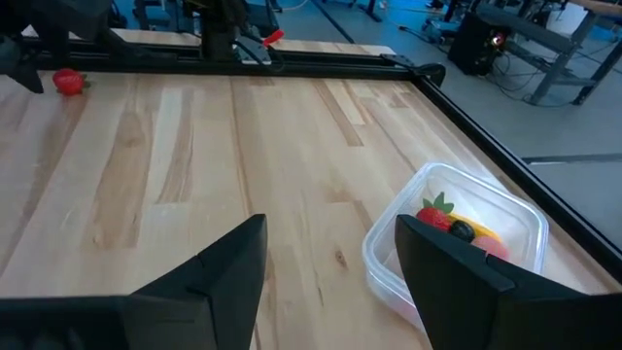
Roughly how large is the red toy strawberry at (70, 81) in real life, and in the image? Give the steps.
Physical span: about 3.4 cm
Edge pixels: (66, 68), (74, 94)
Apparent span = sqrt((74 - 66)^2 + (94 - 68)^2) = 27 px
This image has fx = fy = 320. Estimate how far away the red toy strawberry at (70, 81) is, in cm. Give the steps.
Distance = focal length * physical span / apparent span = 320 * 3.4 / 27 = 40.3 cm
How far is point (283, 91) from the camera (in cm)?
51.1
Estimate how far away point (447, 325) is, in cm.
7.7
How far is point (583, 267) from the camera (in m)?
0.322
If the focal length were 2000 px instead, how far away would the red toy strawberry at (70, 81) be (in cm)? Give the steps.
Distance = focal length * physical span / apparent span = 2000 * 3.4 / 27 = 251.9 cm
